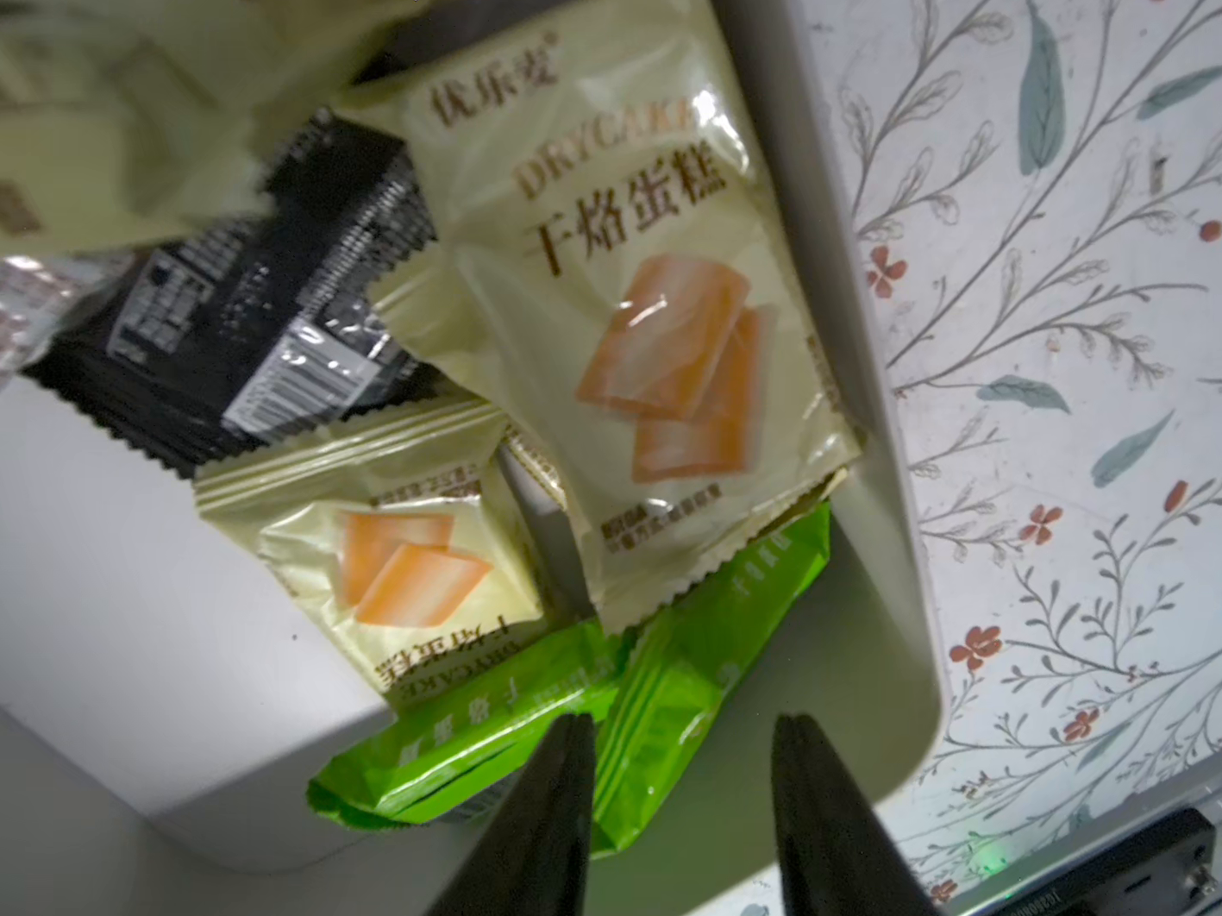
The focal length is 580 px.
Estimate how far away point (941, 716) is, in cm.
11.6
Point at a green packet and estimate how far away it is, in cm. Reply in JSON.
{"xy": [436, 768], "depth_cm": 12.4}
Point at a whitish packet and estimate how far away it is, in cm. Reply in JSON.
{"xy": [598, 293], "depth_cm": 8.0}
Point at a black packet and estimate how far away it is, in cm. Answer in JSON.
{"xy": [235, 348], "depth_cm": 9.7}
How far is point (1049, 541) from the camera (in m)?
0.193
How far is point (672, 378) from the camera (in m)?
0.087
